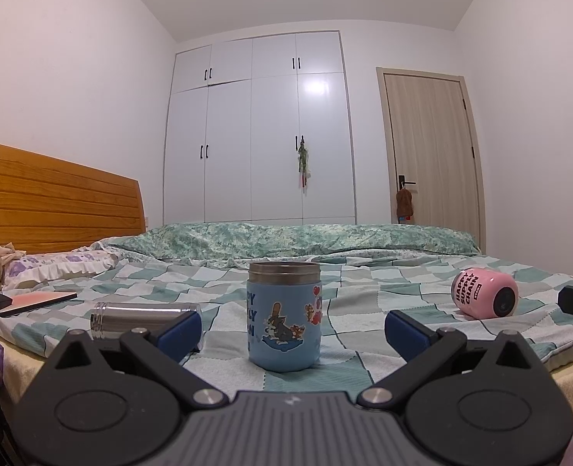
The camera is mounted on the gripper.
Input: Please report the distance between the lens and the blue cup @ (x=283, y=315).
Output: approximately 0.27 metres
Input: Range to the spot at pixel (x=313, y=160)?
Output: approximately 2.33 metres
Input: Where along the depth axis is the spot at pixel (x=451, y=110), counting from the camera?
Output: approximately 2.18 metres
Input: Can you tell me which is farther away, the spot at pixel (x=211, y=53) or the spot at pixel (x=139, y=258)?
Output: the spot at pixel (x=211, y=53)
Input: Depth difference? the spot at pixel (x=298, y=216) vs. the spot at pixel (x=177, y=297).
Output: approximately 1.71 metres
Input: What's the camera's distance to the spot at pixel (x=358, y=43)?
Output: approximately 2.28 metres
